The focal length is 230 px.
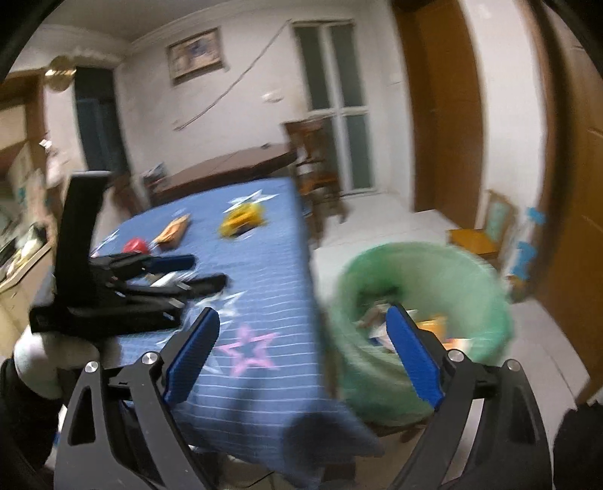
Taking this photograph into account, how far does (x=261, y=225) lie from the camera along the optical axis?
484 mm

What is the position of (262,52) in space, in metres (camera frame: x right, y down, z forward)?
(-0.407, -1.928, 1.618)

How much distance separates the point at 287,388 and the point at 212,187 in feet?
3.892

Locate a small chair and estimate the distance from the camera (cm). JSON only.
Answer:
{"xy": [498, 222], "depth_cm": 88.4}

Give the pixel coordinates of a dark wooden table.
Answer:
(226, 166)

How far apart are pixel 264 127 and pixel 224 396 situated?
2.315 meters

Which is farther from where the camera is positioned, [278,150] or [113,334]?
[278,150]

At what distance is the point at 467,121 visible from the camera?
1.110 metres

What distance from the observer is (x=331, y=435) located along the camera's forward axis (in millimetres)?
170

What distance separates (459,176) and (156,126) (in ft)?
9.642

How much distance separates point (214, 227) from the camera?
523 mm

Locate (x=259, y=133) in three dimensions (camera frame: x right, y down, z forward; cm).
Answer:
(-44.7, -114.6, 206.7)

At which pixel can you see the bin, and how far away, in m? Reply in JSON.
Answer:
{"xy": [415, 253], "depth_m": 0.348}

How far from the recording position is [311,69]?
1.802 meters

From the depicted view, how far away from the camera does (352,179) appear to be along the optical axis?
247.9 centimetres

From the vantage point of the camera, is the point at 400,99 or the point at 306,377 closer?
the point at 306,377

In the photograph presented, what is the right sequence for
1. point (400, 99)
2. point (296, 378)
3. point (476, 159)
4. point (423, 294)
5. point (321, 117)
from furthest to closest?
point (321, 117) > point (400, 99) > point (476, 159) > point (423, 294) > point (296, 378)

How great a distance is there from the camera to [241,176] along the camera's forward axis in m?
1.150

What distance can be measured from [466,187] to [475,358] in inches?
66.88

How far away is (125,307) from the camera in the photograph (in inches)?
4.36
